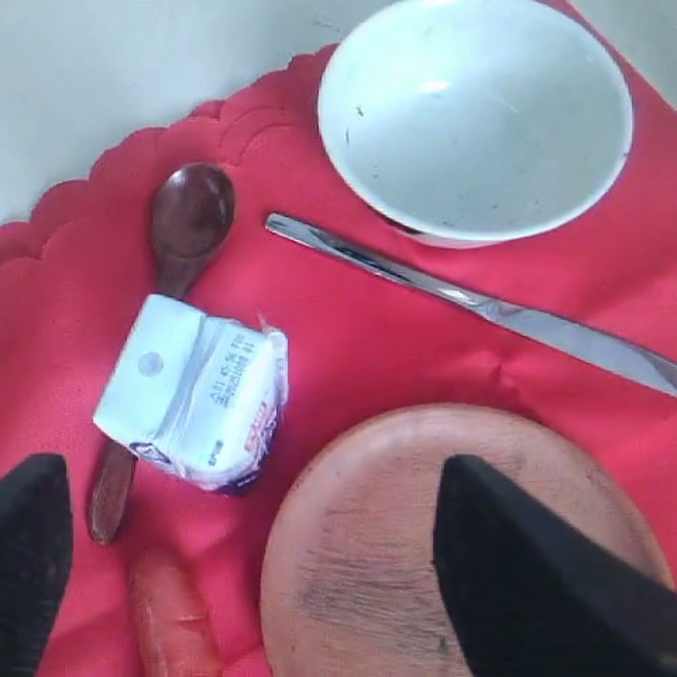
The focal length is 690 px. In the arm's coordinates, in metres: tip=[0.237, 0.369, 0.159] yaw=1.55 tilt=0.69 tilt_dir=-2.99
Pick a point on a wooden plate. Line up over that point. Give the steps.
Wooden plate: pixel (381, 543)
Spot straight below the gripper: (302, 528)
Error right in the picture ≈ 0.030 m
Error up in the picture ≈ -0.005 m
Picture right, in the arm's axes = (cos(yaw), sin(yaw)) = (cos(1.55), sin(1.55)) = (0.021, 1.000)
Picture up, in the arm's axes = (-sin(yaw), cos(yaw)) = (-1.000, 0.021)
Move = error right × picture right + error up × picture up = 0.030 × (0.021, 1.000) + (-0.005) × (-1.000, 0.021) = (0.006, 0.030) m
New position = tip + move = (0.237, 0.369) + (0.006, 0.030) = (0.243, 0.399) m
Length of the move = √(0.006² + 0.030²) = 0.031 m
Lined up to begin with (within 0.02 m)? 0.031 ≥ 0.02, so no
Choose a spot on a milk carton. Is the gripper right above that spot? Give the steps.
Milk carton: pixel (198, 397)
Spot straight below the gripper: (302, 528)
Error right in the picture ≈ -0.028 m
Error up in the picture ≈ 0.035 m
Picture right, in the arm's axes = (cos(yaw), sin(yaw)) = (cos(1.55), sin(1.55)) = (0.021, 1.000)
Picture up, in the arm's axes = (-sin(yaw), cos(yaw)) = (-1.000, 0.021)
Move = error right × picture right + error up × picture up = -0.028 × (0.021, 1.000) + 0.035 × (-1.000, 0.021) = (-0.036, -0.027) m
New position = tip + move = (0.237, 0.369) + (-0.036, -0.027) = (0.201, 0.342) m
Length of the move = √((-0.036)² + (-0.027)²) = 0.045 m
Lined up (within 0.02 m)? 0.045 ≥ 0.02, so no
